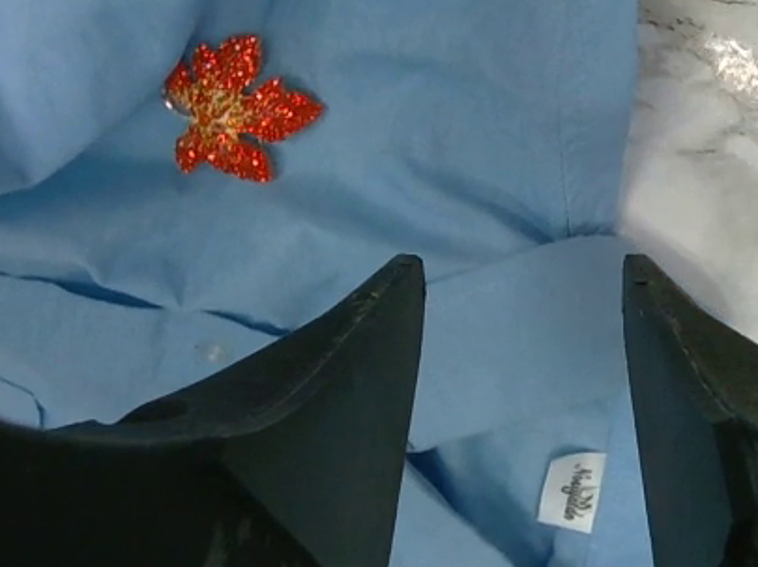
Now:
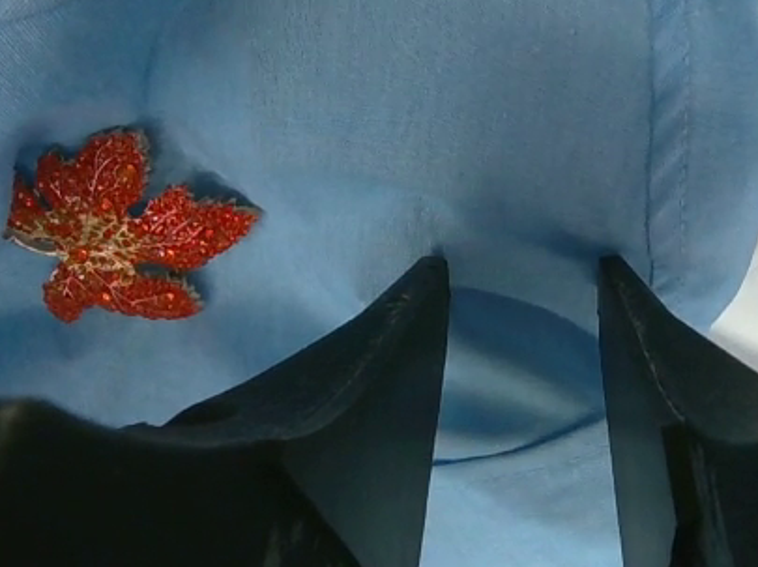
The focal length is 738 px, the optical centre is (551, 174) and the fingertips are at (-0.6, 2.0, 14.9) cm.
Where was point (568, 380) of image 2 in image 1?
[511, 220]
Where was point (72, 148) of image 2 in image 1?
[216, 45]
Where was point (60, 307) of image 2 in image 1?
[184, 159]
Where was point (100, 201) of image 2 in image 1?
[226, 80]
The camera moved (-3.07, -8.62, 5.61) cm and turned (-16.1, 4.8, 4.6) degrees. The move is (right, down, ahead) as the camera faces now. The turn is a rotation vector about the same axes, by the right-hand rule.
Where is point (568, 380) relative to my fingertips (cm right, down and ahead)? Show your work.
In image 1: (511, 220)
Lens distortion: small
Without the rotation = (511, 220) rotated by (16.1, -4.8, -4.6) degrees = (442, 15)
Shift in y = 15 − 380 = -365 px
Pixels from centre = 15 − 174 = -159 px
Depth = (focal length × move down − pixels from centre × move ahead) ÷ shift = (738 × (-8.62) − (-159) × 5.61) ÷ (-365) = (-6361.56 − (-891.99)) ÷ (-365) = -5469.57 ÷ (-365) = 15.0 cm
Right of the camera = (x − centre x) × depth ÷ focal length = (568 − 551) × 15.0 ÷ 738 = 0.3 cm
Down from the camera = (y − centre y) × depth ÷ focal length = (380 − 174) × 15.0 ÷ 738 = 4.2 cm
Offset = (right, down, depth) − fingertips = (0.3, 4.2, 15.0) − (-0.6, 2.0, 14.9) = (0.9, 2.2, 0.1) cm
Is that point where the fingertips would close? maybe
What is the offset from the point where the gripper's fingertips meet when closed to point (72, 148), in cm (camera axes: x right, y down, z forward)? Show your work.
In image 1: (216, 45)
Lens distortion: small
Without the rotation = (216, 45) rotated by (16.1, -4.8, -4.6) degrees = (82, -163)
Shift in y = -163 − 148 = -311 px
Pixels from centre = -163 − 174 = -337 px
Depth = (focal length × move down − pixels from centre × move ahead) ÷ shift = (738 × (-8.62) − (-337) × 5.61) ÷ (-311) = (-6361.56 − (-1890.57)) ÷ (-311) = -4470.99 ÷ (-311) = 14.4 cm
Right of the camera ≈ -9.5 cm
Down from the camera ≈ -0.5 cm
Offset = (right, down, depth) − fingertips = (-9.5, -0.5, 14.4) − (-0.6, 2.0, 14.9) = (-8.9, -2.5, -0.5) cm
Is that point where the fingertips would close? no
